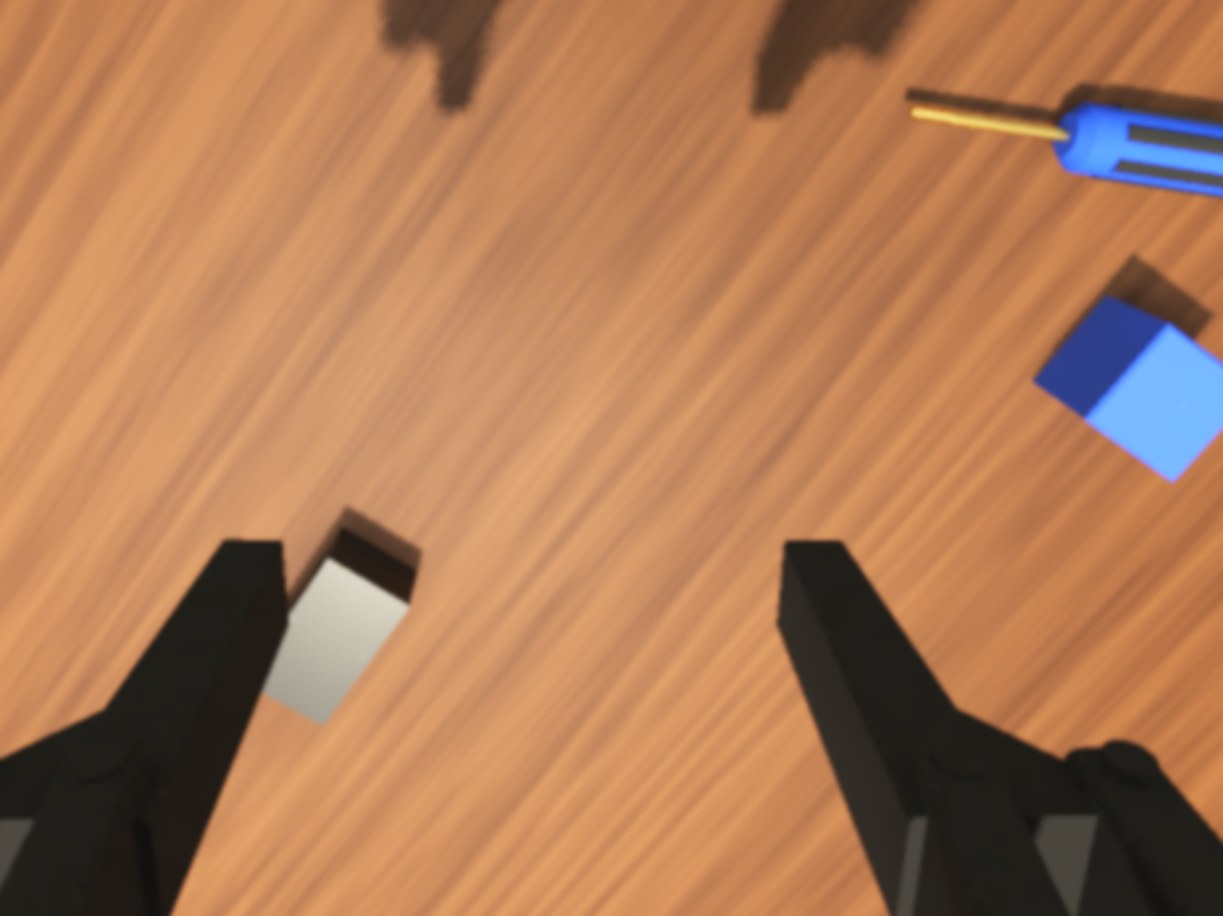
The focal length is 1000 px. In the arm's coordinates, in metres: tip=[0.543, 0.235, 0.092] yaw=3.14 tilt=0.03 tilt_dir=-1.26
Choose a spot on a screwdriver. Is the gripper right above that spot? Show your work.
Screwdriver: pixel (1176, 151)
Where the gripper would land: (541, 310)
Offset right in the image ≈ 0.150 m
Offset up in the image ≈ 0.045 m
Image right, in the arm's axes = (cos(yaw), sin(yaw)) = (cos(3.14), sin(3.14)) = (-1.000, 0.002)
Image up, in the arm's axes = (-sin(yaw), cos(yaw)) = (-0.002, -1.000)
Move = offset right × image right + offset up × image up = 0.150 × (-1.000, 0.002) + 0.045 × (-0.002, -1.000) = (-0.150, -0.045) m
New position = tip + move = (0.543, 0.235) + (-0.150, -0.045) = (0.393, 0.190) m
Distance to move = √((-0.150)² + (-0.045)²) = 0.157 m
Lined up (within 0.02 m)? 0.157 ≥ 0.02, so no
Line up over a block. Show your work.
Block: pixel (337, 625)
Where the gripper would land: (541, 310)
Offset right in the image ≈ -0.053 m
Offset up in the image ≈ -0.082 m
Image right, in the arm's axes = (cos(yaw), sin(yaw)) = (cos(3.14), sin(3.14)) = (-1.000, 0.002)
Image up, in the arm's axes = (-sin(yaw), cos(yaw)) = (-0.002, -1.000)
Move = offset right × image right + offset up × image up = -0.053 × (-1.000, 0.002) + (-0.082) × (-0.002, -1.000) = (0.053, 0.082) m
New position = tip + move = (0.543, 0.235) + (0.053, 0.082) = (0.596, 0.317) m
Distance to move = √(0.053² + 0.082²) = 0.098 m
Already lined up (within 0.02 m)? 0.098 ≥ 0.02, so no
